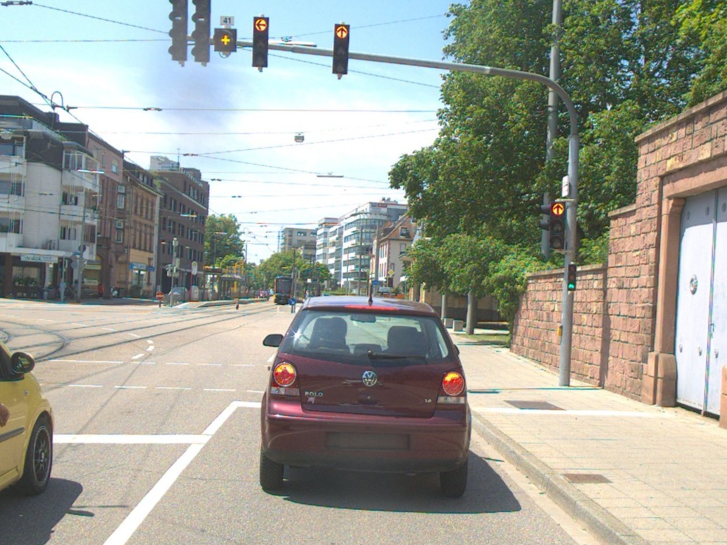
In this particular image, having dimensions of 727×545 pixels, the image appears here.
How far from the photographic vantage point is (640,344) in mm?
14206

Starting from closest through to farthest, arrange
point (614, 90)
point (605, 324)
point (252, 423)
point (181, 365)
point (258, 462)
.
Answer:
point (258, 462) → point (252, 423) → point (605, 324) → point (181, 365) → point (614, 90)

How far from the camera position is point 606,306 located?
16442 millimetres

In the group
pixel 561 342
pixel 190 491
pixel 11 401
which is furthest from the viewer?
pixel 561 342

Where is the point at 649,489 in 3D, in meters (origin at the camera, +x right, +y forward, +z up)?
(2.13, 6.86, -1.54)

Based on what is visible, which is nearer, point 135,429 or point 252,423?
point 135,429

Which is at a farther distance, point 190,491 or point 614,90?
point 614,90

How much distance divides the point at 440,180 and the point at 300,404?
22310mm

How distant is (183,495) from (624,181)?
1817 cm

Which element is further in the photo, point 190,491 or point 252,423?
point 252,423

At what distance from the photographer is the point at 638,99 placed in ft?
85.8

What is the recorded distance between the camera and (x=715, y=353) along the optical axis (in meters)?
12.2

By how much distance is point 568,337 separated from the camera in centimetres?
1637

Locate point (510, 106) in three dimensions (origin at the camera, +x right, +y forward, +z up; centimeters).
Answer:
(399, 2526, 428)

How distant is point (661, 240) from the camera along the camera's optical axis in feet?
44.9

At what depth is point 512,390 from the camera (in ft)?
50.6

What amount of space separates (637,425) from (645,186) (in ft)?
15.9

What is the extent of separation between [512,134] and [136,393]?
48.7ft

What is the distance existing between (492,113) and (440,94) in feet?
14.2

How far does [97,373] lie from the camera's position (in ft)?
51.8

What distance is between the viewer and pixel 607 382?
15962 mm

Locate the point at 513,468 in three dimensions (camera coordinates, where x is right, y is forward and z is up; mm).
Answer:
(1378, 8475, -1715)

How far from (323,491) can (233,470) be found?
116 centimetres
